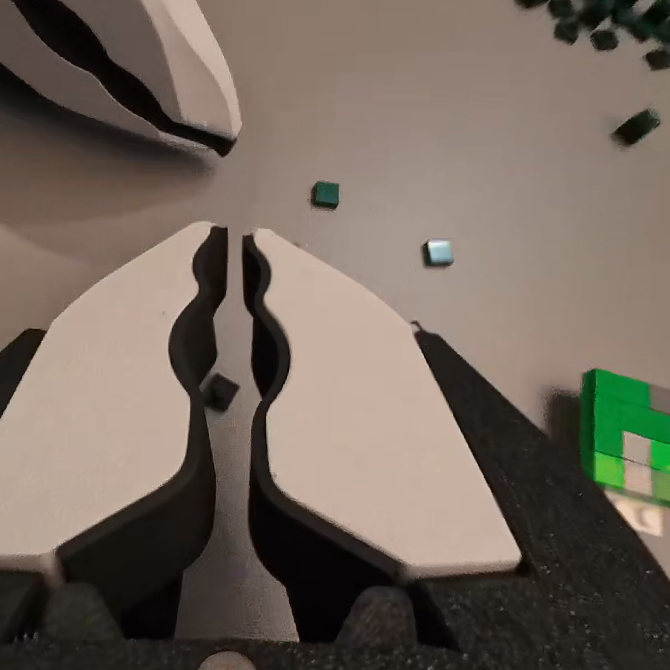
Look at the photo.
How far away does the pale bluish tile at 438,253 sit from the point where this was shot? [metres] 0.201
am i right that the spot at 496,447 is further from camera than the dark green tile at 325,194 No
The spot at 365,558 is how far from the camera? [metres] 0.068
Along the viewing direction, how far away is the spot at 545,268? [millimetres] 215
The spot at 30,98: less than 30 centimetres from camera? Yes
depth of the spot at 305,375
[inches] 3.4
